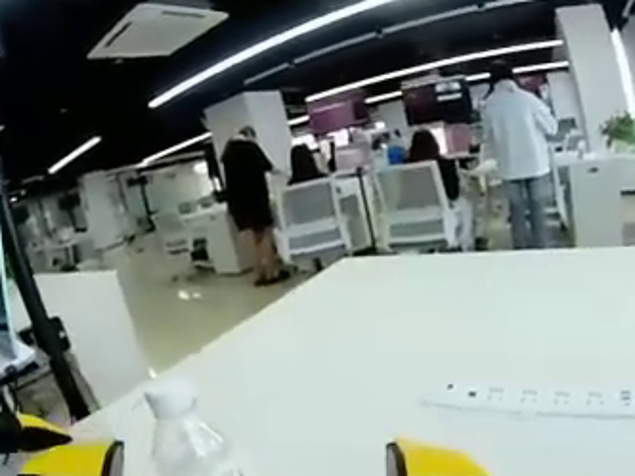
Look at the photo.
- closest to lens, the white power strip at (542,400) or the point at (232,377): white power strip at (542,400)
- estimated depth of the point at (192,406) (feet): 0.8
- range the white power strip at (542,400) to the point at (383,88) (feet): 18.2
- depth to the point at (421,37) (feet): 16.3
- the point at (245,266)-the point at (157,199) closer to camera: point at (245,266)
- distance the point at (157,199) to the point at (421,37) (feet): 13.7
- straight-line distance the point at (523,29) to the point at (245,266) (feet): 16.3
